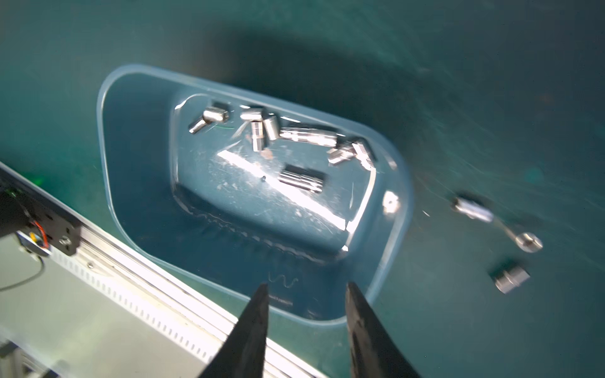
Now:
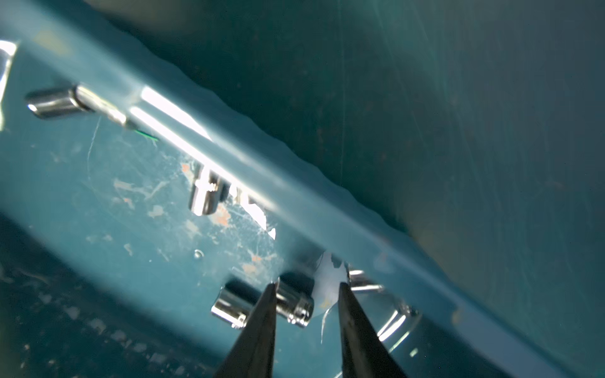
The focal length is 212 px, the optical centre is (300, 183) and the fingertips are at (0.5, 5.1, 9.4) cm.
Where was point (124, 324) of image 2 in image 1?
[242, 226]
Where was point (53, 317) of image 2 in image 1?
[215, 228]
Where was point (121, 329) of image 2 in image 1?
[242, 228]
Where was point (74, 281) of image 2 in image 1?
[217, 211]
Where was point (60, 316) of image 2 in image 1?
[218, 227]
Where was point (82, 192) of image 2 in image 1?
[211, 164]
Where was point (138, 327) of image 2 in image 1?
[247, 226]
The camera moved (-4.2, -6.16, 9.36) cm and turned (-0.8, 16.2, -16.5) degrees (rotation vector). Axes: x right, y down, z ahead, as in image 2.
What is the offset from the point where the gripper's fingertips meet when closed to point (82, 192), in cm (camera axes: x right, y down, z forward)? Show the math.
In image 1: (211, 164)
Lens distortion: small
Without the rotation = (211, 164) rotated by (0.8, -16.2, 16.5) degrees = (141, 119)
Parallax in y = 119 - 192 = -73 px
Pixels from centre = 119 - 183 = -64 px
Depth = (focal length · move down - pixels from centre · move ahead) / parallax = (212 · (-6.16) - (-64) · 9.36) / (-73) = (-1305.92 - (-599.04)) / (-73) = -706.88 / (-73) = 9.7 cm
Right of the camera = (x - centre x) · depth / focal length = (82 - 300) · 9.7 / 212 = -10.0 cm
Down from the camera = (y - centre y) · depth / focal length = (192 - 183) · 9.7 / 212 = 0.4 cm
From the fingertips = (right, down, depth) - fingertips = (-10.0, 0.4, 9.7) - (0.5, 5.1, 9.4) = (-10.5, -4.7, 0.3) cm
If I closed now, would that point be between the fingertips? no
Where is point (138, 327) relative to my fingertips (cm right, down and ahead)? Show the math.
In image 1: (247, 226)
Lens distortion: small
Without the rotation = (247, 226) rotated by (0.8, -16.2, 16.5) degrees = (166, 200)
Parallax in y = 200 - 327 = -127 px
Pixels from centre = 200 - 183 = 17 px
Depth = (focal length · move down - pixels from centre · move ahead) / parallax = (212 · (-6.16) - 17 · 9.36) / (-127) = (-1305.92 - 159.12) / (-127) = -1465.04 / (-127) = 11.5 cm
Right of the camera ≈ -8.8 cm
Down from the camera ≈ 7.3 cm
From the fingertips = (right, down, depth) - fingertips = (-8.8, 7.3, 11.5) - (0.5, 5.1, 9.4) = (-9.3, 2.2, 2.1) cm
If I closed now, would that point be between the fingertips? no
